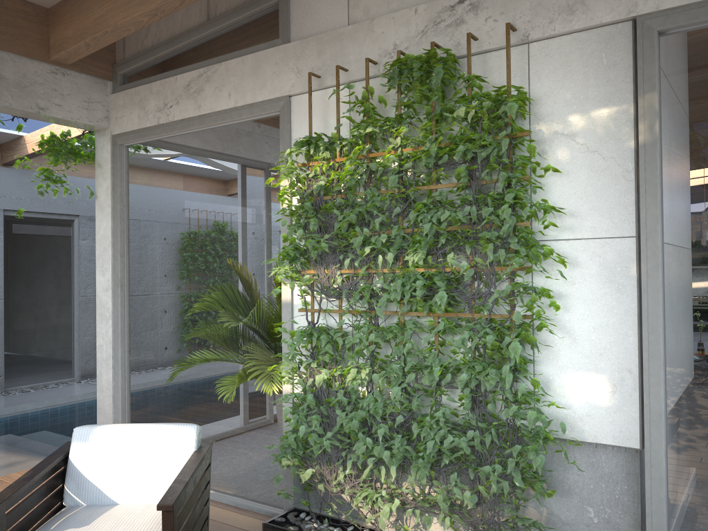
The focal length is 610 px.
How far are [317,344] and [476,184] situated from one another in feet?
4.28

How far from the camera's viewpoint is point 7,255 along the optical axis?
840 cm

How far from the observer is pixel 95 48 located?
4309 mm

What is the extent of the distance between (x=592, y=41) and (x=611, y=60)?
0.44 ft

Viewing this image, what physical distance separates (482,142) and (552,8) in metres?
0.72

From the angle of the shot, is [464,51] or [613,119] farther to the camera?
[464,51]

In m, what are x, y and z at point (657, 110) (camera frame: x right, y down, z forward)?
(1.31, -0.67, 2.66)

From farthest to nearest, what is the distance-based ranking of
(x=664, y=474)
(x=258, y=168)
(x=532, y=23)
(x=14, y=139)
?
(x=14, y=139)
(x=258, y=168)
(x=532, y=23)
(x=664, y=474)

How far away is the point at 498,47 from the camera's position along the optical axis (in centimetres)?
305

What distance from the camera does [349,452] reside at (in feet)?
11.2

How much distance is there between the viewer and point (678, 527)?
2638mm

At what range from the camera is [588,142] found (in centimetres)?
283

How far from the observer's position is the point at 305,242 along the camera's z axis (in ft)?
11.4

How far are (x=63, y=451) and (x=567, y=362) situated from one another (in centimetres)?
257

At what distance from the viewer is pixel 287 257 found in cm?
359

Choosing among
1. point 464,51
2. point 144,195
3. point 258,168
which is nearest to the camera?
point 464,51

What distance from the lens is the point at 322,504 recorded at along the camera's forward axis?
3.78 m

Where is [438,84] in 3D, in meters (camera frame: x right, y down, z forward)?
(0.41, -0.88, 2.97)

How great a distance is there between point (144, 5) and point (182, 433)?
2602 mm

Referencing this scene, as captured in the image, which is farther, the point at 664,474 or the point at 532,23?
the point at 532,23

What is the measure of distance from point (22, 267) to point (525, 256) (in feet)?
26.0

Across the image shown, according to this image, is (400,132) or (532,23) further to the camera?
(400,132)

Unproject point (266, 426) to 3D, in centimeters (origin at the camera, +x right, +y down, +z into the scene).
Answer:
(-57, 104, 397)
